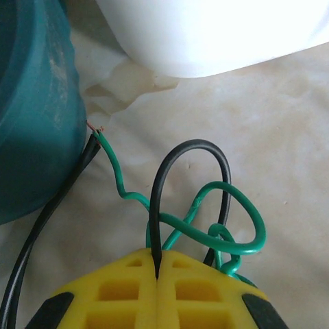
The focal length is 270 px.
the spot at pixel (x=216, y=243) / the teal tray at (x=2, y=123) distance (inches): 2.6
the spot at pixel (x=190, y=111) depth estimate (inches): 4.9
straight-line distance the spot at pixel (x=30, y=184) to the spot at pixel (x=212, y=108) (inches): 3.3
farther one between the spot at pixel (x=63, y=207) and the teal tray at (x=2, y=123): spot at pixel (x=63, y=207)
the spot at pixel (x=216, y=243)/the spot at pixel (x=30, y=184) farther from lens: spot at pixel (x=30, y=184)
the spot at pixel (x=89, y=213) camera distance (inches): 4.6
